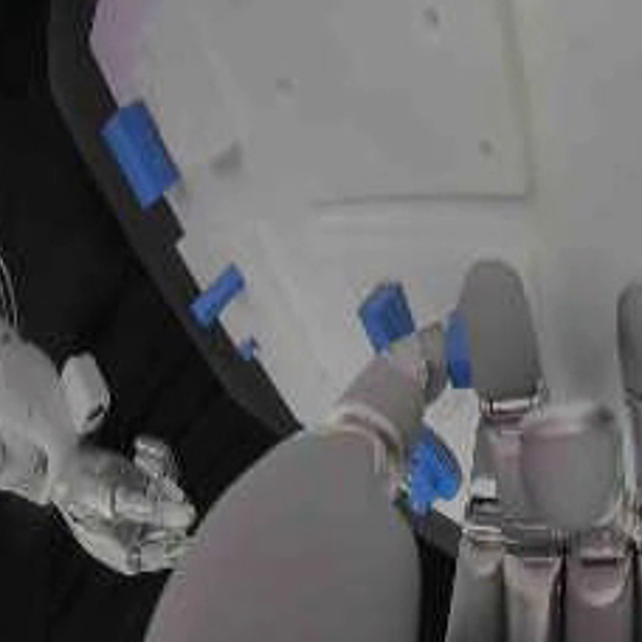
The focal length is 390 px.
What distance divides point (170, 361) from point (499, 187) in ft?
3.990

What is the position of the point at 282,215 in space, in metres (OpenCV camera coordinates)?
(-0.021, -0.044, 0.202)

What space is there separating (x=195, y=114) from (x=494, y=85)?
0.162 metres

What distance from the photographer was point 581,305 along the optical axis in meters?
0.097

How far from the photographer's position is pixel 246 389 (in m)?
0.630

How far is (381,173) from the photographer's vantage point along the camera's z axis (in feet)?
0.415

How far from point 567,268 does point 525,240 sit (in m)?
0.014

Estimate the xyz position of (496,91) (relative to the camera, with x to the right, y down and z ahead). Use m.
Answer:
(0.039, -0.047, 0.083)

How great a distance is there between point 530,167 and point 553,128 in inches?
0.43

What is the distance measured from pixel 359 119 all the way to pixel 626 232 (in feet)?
0.279

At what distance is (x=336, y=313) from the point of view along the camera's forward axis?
0.214 meters

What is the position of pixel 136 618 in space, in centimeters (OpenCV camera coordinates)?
(-56.8, 61.0, 90.3)

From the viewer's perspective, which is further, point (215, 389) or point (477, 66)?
point (215, 389)

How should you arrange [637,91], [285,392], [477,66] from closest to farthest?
[637,91] → [477,66] → [285,392]

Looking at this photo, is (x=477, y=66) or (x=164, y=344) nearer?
(x=477, y=66)

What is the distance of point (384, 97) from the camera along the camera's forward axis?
0.362 ft

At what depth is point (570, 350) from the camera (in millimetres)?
106

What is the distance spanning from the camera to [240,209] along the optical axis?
23.8 cm

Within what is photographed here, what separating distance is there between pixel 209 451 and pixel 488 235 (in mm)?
1161

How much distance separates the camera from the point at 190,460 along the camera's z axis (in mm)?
1161

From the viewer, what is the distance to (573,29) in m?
0.068

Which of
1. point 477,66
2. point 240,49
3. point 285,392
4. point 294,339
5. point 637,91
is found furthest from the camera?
point 285,392

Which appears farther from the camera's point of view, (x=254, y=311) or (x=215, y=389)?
(x=215, y=389)
